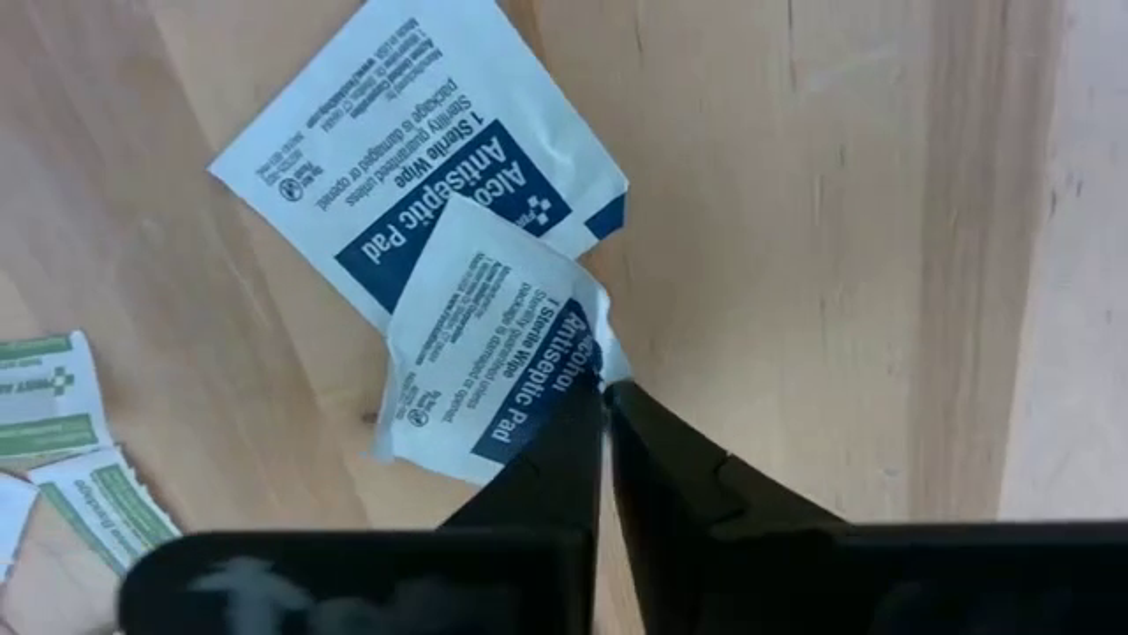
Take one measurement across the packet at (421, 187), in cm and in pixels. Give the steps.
Actual size ≈ 4.7 cm
Edges: (331, 283), (540, 64)
Size in the image = sqrt((540 - 331)^2 + (283 - 64)^2) = 303 px
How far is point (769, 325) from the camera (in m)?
0.097
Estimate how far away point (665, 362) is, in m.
0.100
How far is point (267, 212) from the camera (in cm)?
8.8
